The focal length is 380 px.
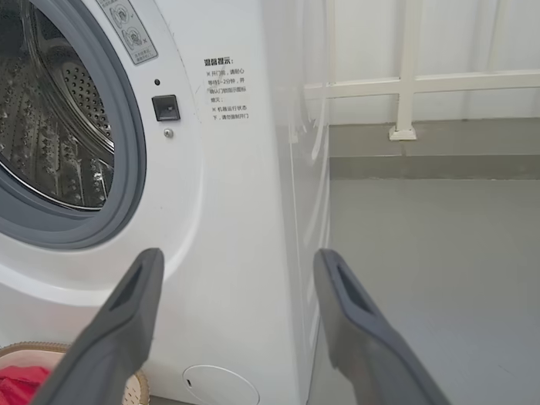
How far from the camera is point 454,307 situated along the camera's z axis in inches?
25.80

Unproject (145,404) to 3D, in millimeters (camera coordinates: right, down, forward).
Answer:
(-142, 232, 423)

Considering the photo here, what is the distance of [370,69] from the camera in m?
0.964

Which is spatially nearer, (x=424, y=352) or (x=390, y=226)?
(x=424, y=352)

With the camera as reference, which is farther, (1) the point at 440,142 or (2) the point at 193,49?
(1) the point at 440,142

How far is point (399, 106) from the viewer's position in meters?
0.982

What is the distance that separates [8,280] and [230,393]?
1.064 feet

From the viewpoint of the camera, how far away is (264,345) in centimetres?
40.3

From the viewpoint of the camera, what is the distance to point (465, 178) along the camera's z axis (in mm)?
949

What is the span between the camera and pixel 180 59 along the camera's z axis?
0.844ft

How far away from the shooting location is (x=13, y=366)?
48.6 cm

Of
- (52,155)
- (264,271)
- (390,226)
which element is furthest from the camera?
(390,226)

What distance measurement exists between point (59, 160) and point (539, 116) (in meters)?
1.140

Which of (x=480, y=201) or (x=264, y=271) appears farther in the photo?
(x=480, y=201)

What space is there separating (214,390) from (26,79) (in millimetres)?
591

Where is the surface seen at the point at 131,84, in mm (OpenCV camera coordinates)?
(-112, -95, 297)

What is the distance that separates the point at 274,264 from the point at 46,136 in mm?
524

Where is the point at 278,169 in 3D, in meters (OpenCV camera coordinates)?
(0.006, -0.025, 0.290)

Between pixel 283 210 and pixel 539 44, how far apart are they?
2.958ft

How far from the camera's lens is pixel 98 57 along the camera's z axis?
289mm

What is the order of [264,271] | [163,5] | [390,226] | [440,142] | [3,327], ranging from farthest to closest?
[440,142] → [390,226] → [3,327] → [264,271] → [163,5]

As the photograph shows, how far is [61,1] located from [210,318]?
321mm

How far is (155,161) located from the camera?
1.082ft
